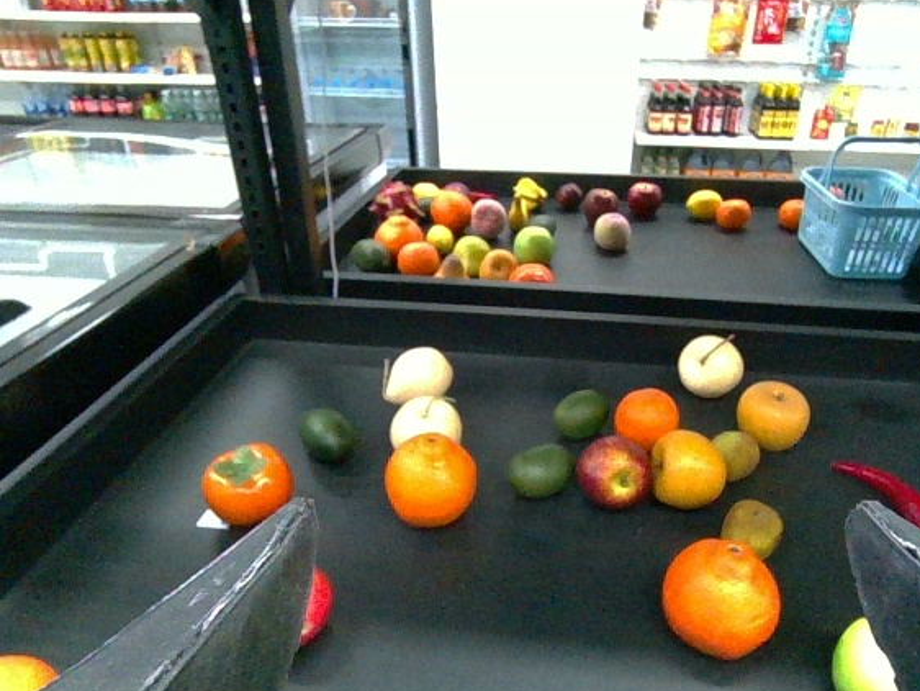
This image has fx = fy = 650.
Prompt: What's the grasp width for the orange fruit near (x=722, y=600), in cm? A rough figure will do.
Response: 10 cm.

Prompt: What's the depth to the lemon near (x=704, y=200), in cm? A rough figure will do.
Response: 156 cm.

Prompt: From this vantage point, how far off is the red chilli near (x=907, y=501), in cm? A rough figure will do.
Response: 70 cm.

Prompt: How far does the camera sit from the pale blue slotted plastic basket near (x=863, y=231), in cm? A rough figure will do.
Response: 123 cm.

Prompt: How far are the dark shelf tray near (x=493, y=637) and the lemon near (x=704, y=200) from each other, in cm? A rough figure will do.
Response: 127 cm.

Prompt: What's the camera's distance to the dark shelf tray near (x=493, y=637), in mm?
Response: 579 mm.

